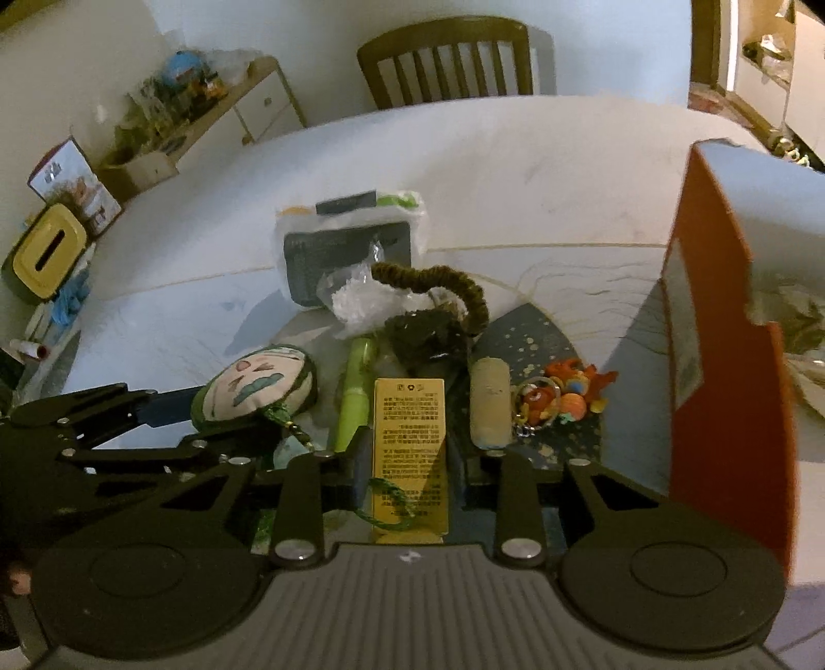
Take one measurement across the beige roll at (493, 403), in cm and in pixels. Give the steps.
True span ≈ 2.2 cm
Edges: (469, 403), (512, 403)
Span in the image = 512 - 469 = 43 px
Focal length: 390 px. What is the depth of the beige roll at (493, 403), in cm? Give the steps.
Distance = focal length × true span / span in the image = 390 × 2.2 / 43 = 20.0 cm
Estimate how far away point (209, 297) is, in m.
0.33
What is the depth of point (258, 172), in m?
0.50
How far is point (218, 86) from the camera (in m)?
0.79
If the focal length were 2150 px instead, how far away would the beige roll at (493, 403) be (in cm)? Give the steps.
Distance = focal length × true span / span in the image = 2150 × 2.2 / 43 = 110.0 cm
